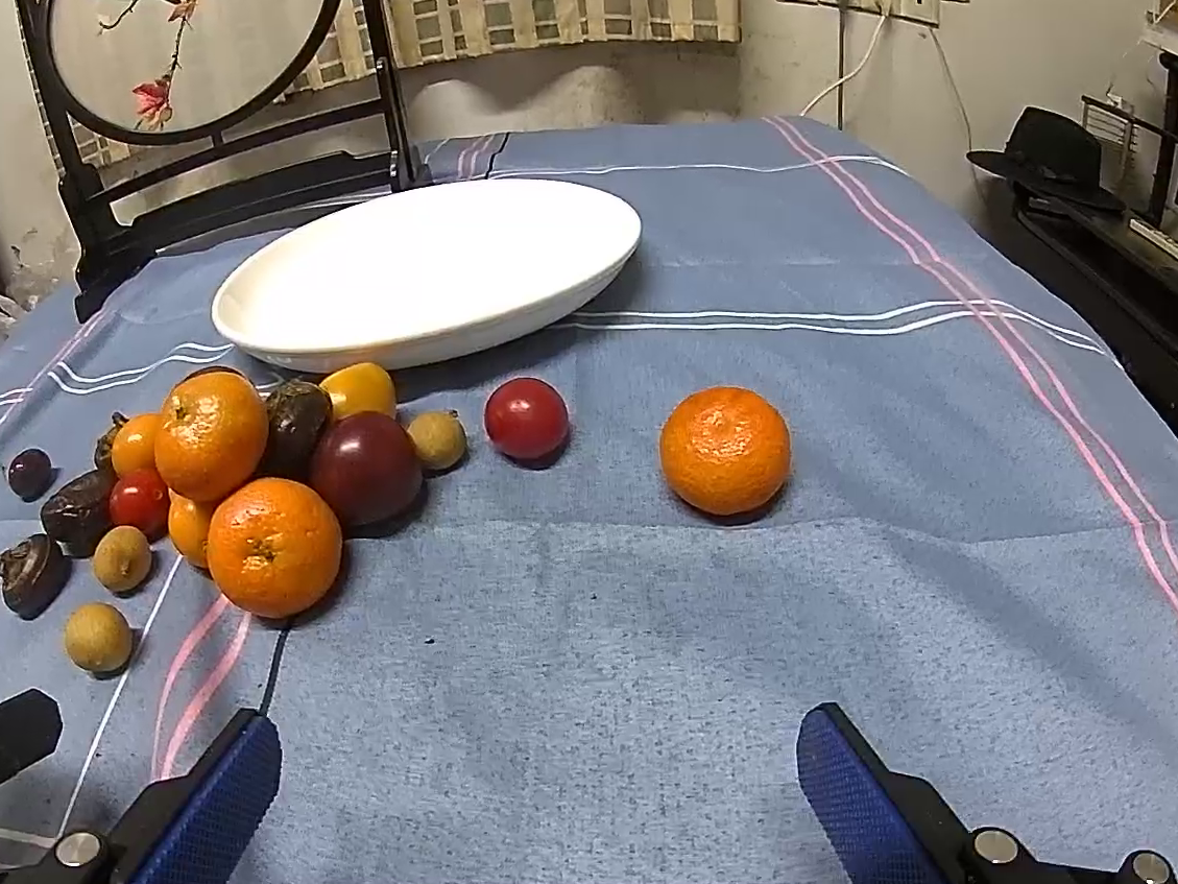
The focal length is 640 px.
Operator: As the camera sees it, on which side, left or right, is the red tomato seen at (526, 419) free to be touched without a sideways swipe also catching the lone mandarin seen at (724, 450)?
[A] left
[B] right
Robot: A
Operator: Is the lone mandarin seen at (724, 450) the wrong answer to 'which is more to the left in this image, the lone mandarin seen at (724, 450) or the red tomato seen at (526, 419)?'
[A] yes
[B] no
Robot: A
